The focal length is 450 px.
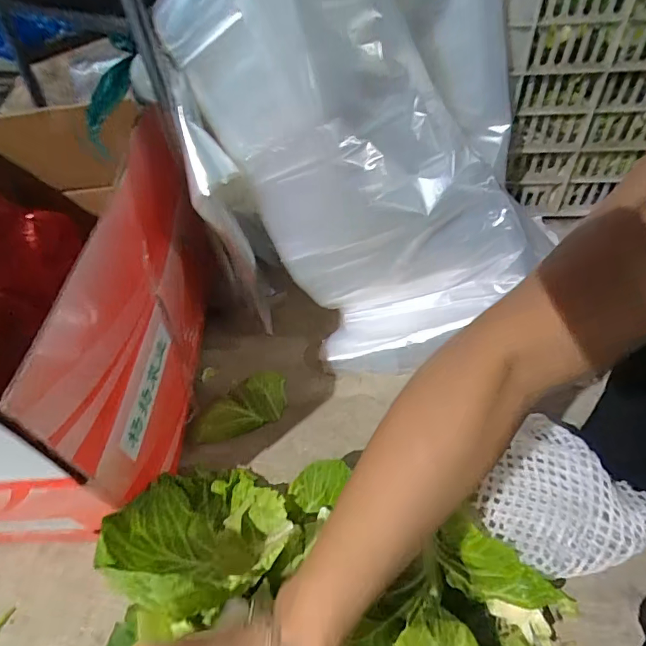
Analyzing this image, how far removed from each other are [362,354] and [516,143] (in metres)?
0.42

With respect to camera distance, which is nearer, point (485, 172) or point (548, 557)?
point (548, 557)

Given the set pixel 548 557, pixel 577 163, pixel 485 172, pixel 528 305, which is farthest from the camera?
pixel 577 163

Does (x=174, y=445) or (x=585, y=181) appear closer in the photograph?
(x=174, y=445)

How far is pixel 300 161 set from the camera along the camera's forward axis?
17.86 inches

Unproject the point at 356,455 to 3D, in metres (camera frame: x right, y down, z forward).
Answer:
(0.040, 0.159, 0.543)

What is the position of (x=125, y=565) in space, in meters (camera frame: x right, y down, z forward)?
(-0.167, 0.205, 0.383)

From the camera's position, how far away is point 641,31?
22.78 inches

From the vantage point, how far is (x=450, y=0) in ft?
1.86

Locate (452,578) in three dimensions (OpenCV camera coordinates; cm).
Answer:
(12.0, 23.8, 42.1)

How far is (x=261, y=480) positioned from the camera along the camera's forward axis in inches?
20.92

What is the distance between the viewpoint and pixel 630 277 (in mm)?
221

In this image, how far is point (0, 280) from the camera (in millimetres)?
573

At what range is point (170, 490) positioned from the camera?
19.45 inches

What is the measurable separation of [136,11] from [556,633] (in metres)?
0.69

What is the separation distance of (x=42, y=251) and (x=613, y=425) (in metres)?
0.72

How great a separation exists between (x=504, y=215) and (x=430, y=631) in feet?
1.32

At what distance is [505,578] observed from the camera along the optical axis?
42.7 cm

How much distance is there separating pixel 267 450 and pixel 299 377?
0.12m

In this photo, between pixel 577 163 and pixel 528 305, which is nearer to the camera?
pixel 528 305

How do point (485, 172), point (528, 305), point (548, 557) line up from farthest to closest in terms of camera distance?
1. point (485, 172)
2. point (548, 557)
3. point (528, 305)

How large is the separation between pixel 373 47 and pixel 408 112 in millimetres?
72

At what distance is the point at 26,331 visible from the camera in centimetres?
59.2
